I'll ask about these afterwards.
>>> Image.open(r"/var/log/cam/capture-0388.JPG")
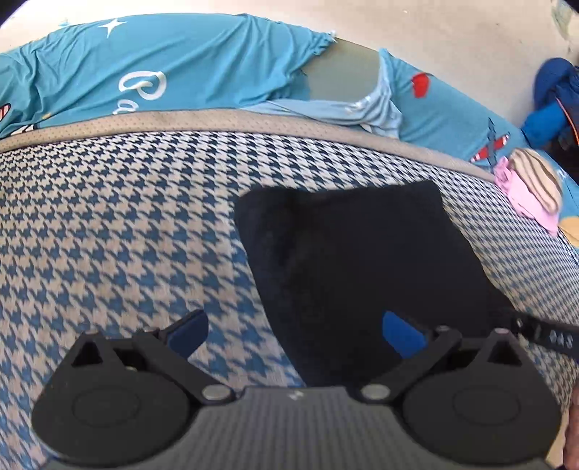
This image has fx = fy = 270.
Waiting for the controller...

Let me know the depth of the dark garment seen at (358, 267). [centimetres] 20.4 cm.
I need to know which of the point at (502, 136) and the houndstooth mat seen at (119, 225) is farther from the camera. The point at (502, 136).
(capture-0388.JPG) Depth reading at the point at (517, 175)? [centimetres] 50.8 cm.
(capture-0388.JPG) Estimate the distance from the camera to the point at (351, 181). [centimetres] 33.2 cm.
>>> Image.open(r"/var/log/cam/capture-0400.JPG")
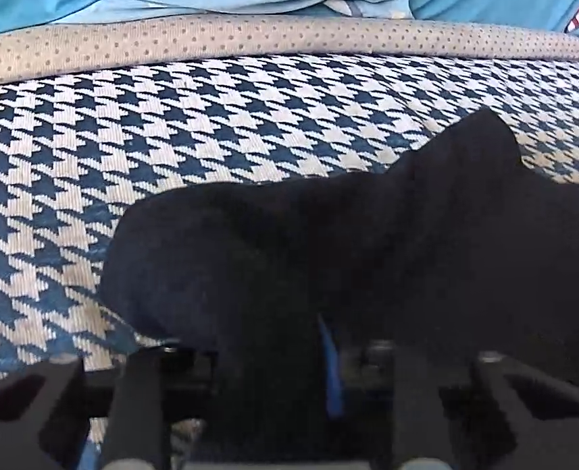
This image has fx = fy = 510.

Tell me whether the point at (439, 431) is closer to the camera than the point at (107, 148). Yes.
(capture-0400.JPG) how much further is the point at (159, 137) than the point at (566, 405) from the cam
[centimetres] 18.8 cm.
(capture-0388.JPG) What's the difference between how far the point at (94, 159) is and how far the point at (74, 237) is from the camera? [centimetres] 6.6 cm.
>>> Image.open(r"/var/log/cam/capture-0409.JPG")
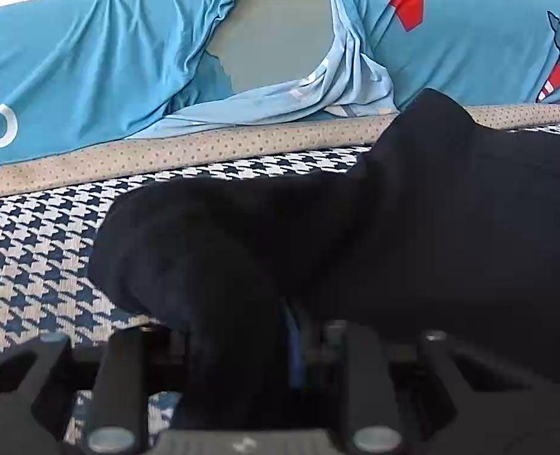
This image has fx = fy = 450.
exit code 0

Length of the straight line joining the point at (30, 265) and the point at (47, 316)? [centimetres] 5.9 cm.
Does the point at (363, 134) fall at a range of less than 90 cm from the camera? Yes.
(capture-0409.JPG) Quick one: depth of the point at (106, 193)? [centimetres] 38.4 cm.
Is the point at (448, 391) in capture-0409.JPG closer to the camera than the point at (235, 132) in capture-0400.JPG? Yes.
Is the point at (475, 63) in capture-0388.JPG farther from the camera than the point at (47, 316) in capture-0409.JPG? Yes.
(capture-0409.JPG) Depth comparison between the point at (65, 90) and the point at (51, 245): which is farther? The point at (65, 90).
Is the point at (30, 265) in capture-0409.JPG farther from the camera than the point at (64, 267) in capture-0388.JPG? Yes.
